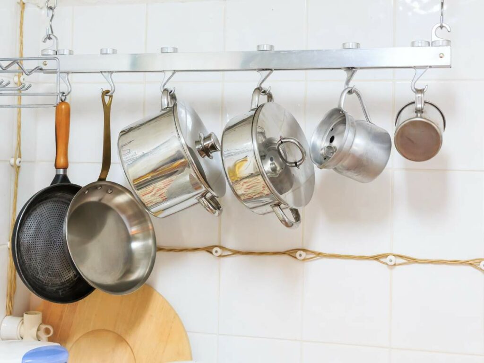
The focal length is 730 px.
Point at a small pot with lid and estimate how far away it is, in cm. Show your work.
Position in the image: (268, 160)
Endpoints: (254, 89), (288, 227)
Size in the image = sqrt((288 - 254)**2 + (227 - 89)**2) = 142 px
True size ~ 23.2 cm
Distance from the camera = focal length * true size / size in the image = 730 * 23.2 / 142 = 119.3 cm
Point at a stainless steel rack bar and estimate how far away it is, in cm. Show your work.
Position in the image: (256, 60)
Endpoints: (38, 63), (448, 57)
Size in the image = sqrt((448 - 38)**2 + (63 - 57)**2) = 410 px
True size ~ 69.7 cm
Distance from the camera = focal length * true size / size in the image = 730 * 69.7 / 410 = 124.1 cm
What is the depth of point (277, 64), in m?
1.236
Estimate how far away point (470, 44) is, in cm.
128.2
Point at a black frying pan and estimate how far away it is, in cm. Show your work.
Position in the image: (49, 230)
Endpoints: (45, 299), (59, 103)
Size in the image = sqrt((59 - 45)**2 + (299 - 103)**2) = 196 px
True size ~ 35.5 cm
Distance from the camera = focal length * true size / size in the image = 730 * 35.5 / 196 = 132.2 cm
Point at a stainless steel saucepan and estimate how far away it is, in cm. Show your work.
Position in the image: (110, 229)
Endpoints: (103, 92), (117, 294)
Size in the image = sqrt((117 - 103)**2 + (294 - 92)**2) = 202 px
True size ~ 36.9 cm
Distance from the camera = focal length * true size / size in the image = 730 * 36.9 / 202 = 133.4 cm
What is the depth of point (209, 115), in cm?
136.5
